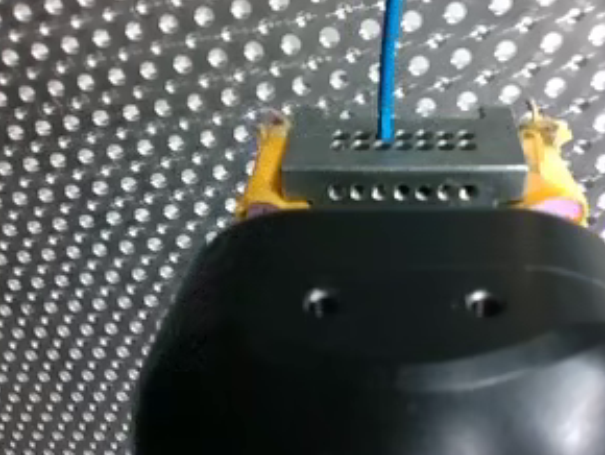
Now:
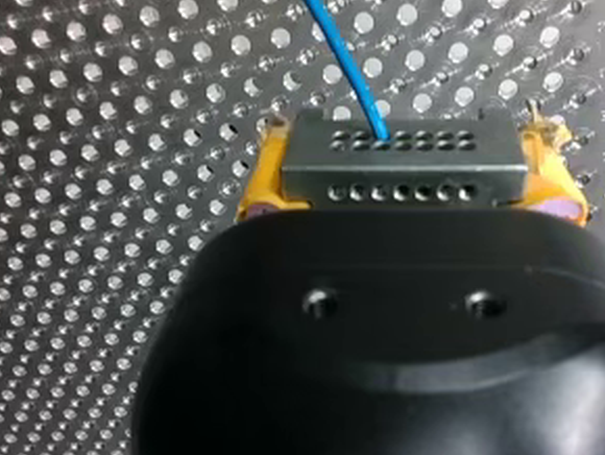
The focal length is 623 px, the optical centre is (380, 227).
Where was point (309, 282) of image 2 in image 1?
on the gripper
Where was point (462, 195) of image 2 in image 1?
moved
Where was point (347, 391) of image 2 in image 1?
on the gripper
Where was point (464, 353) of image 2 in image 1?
on the gripper
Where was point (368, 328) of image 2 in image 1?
on the gripper
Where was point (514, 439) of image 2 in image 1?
on the gripper
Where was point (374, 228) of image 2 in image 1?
on the gripper
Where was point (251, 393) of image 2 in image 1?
on the gripper
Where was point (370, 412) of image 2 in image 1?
on the gripper
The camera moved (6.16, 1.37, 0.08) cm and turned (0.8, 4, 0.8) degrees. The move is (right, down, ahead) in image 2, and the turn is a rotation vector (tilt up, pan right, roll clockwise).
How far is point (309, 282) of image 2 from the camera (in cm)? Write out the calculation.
In image 1: it moves with the camera, so can't triangulate
Depth ~ 8.3 cm
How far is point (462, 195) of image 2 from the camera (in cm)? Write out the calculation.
In image 1: it moved, so can't triangulate
Depth ~ 12.2 cm
